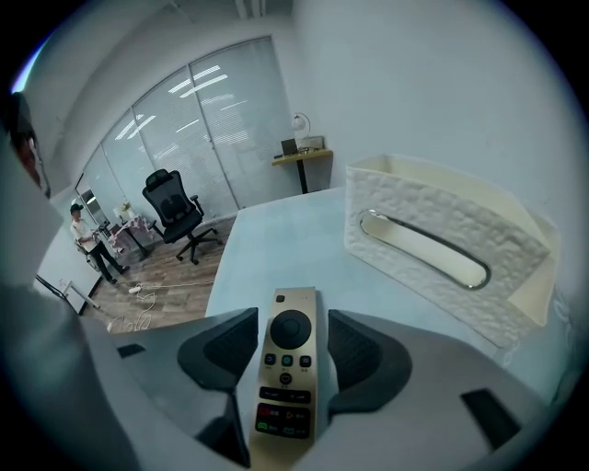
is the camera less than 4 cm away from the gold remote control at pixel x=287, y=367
No
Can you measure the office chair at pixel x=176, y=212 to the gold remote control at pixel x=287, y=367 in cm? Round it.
207 cm
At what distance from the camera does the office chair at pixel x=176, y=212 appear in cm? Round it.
143 cm
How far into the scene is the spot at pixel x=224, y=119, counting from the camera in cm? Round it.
131 cm
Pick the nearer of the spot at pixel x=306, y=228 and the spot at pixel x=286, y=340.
The spot at pixel x=286, y=340
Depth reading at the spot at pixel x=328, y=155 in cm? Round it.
133 cm
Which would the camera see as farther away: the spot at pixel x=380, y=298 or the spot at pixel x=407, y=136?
The spot at pixel x=407, y=136
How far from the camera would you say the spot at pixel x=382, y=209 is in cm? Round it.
11 cm
